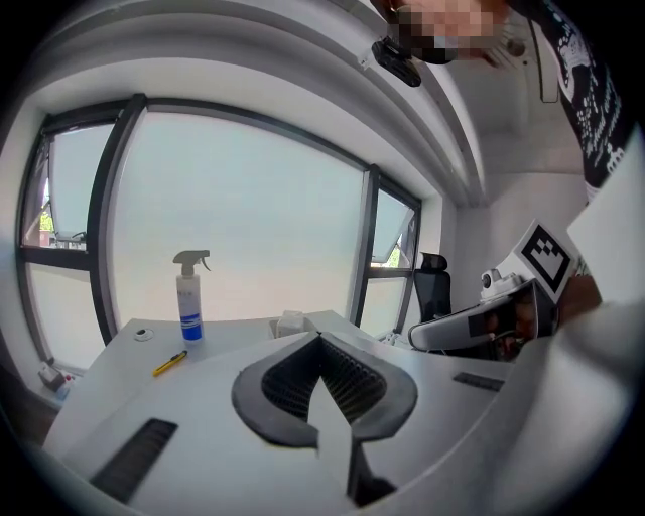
Prompt: Which is closest to the camera between the spot at (x=365, y=329) and the spot at (x=253, y=130)? Reply in plain English.
Response: The spot at (x=253, y=130) is closest.

Prompt: Depth to the spot at (x=221, y=166), please. (in cm) Reply in plain English.
Response: Around 64.6 cm.

Prompt: Give me the range from the camera to the spot at (x=330, y=223). (in cm) Reply in plain English.
Response: About 105.8 cm from the camera.

Prompt: Could you check if the spot at (x=310, y=227) is closer to the camera than 58 cm?
Response: No

Prompt: The spot at (x=411, y=231) and the spot at (x=297, y=165): which one is nearer to the camera? Reply in plain English.
Response: The spot at (x=297, y=165), by the look of it.

Prompt: Say how far the spot at (x=253, y=130) is from the spot at (x=411, y=231). (in cm) Reply in plain English.
Response: Around 184.9 cm.

Prompt: Report the point-to-point distance between the spot at (x=310, y=227) and the spot at (x=297, y=165). (in cm) Reply in plain English.
Response: Just about 41.2 cm.

Prompt: Give an estimate of the distance between the spot at (x=221, y=166) and the spot at (x=365, y=329). (in cm) Reply in plain English.
Response: approx 171.4 cm

